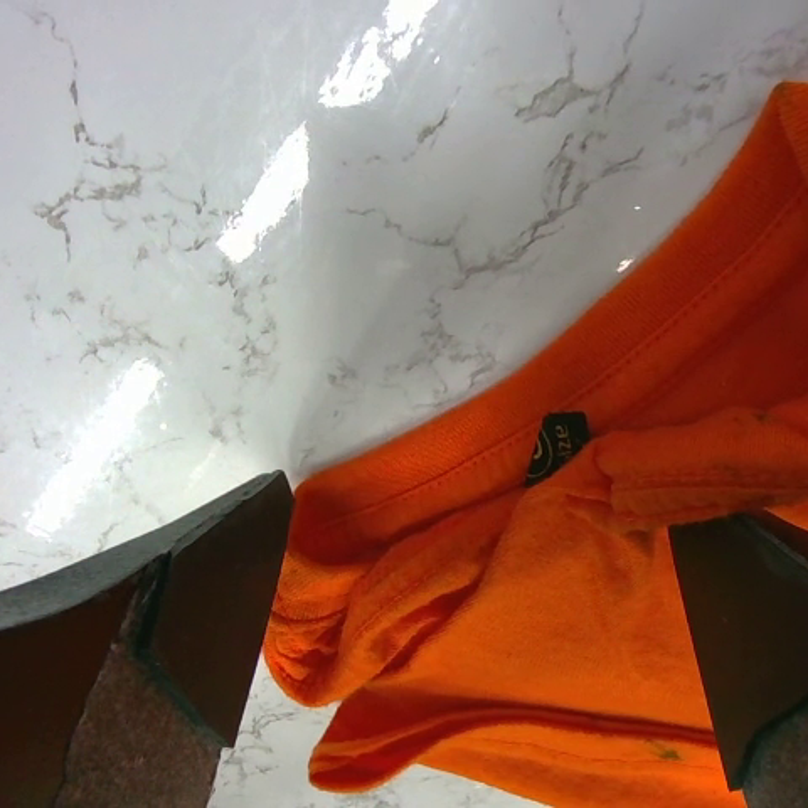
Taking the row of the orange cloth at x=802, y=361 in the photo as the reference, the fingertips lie below it.
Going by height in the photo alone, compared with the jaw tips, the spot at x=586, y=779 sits lower.
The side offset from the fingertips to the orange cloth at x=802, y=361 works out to 0.062 metres right.
